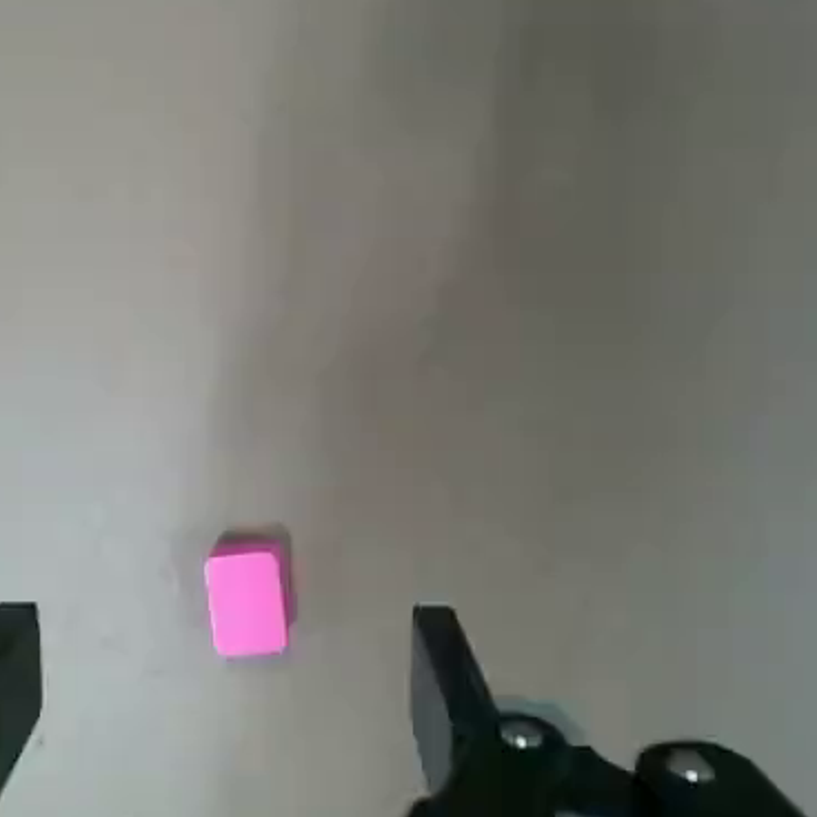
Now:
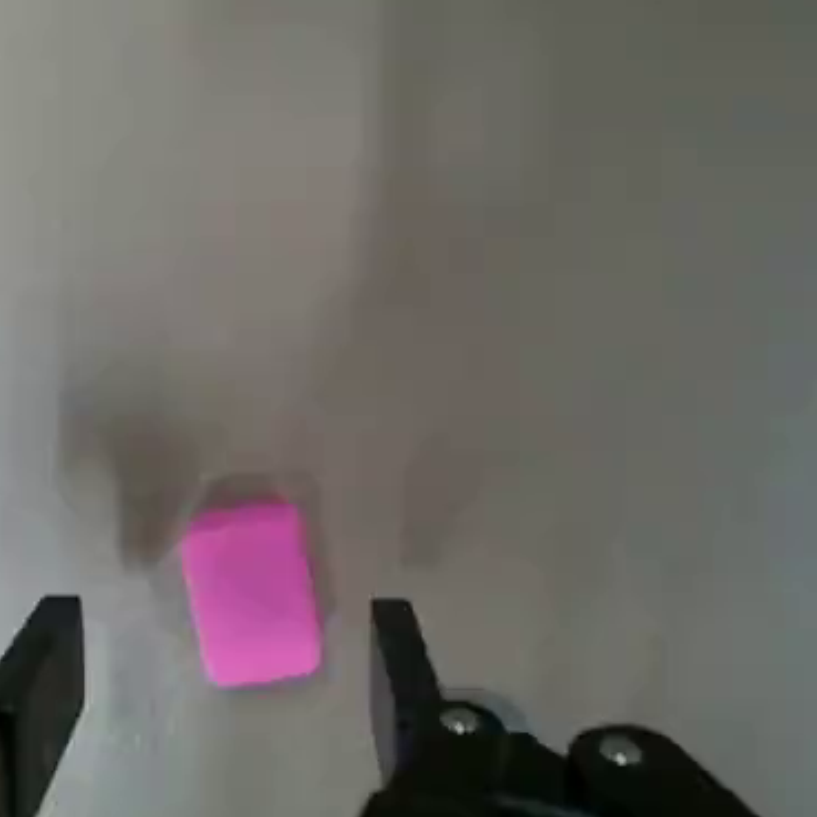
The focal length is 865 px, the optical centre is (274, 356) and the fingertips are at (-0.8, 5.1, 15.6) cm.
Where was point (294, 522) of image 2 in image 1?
[278, 554]
